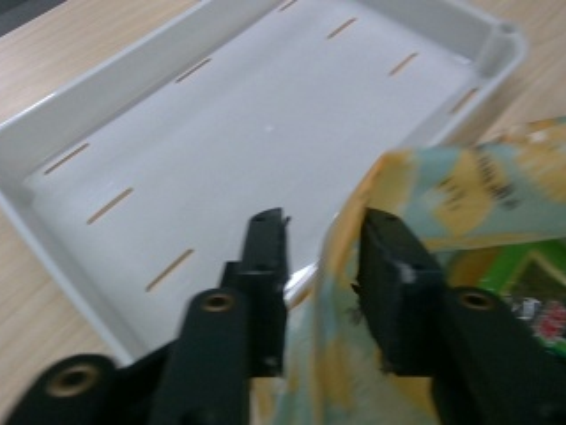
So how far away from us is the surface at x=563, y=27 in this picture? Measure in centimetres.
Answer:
33.0
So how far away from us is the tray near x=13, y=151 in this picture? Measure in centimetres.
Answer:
24.5
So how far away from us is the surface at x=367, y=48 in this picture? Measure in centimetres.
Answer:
31.8
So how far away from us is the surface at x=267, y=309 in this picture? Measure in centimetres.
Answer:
8.0
